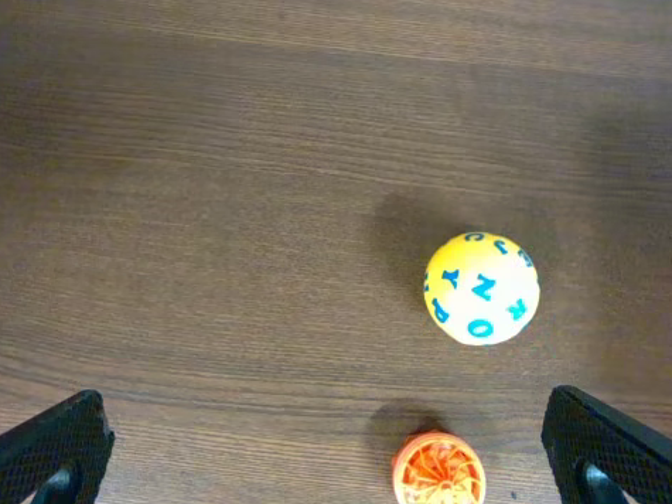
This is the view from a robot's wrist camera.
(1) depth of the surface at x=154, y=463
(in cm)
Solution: Its depth is about 28.2 cm.
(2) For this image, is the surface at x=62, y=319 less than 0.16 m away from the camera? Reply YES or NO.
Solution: NO
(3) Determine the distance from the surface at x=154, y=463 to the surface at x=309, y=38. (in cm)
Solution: My estimate is 31.8 cm.
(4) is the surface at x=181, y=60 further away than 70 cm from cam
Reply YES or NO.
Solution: NO
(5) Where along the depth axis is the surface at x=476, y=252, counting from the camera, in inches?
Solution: 10.0 in from the camera.
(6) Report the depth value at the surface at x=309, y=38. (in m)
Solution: Approximately 0.354 m.
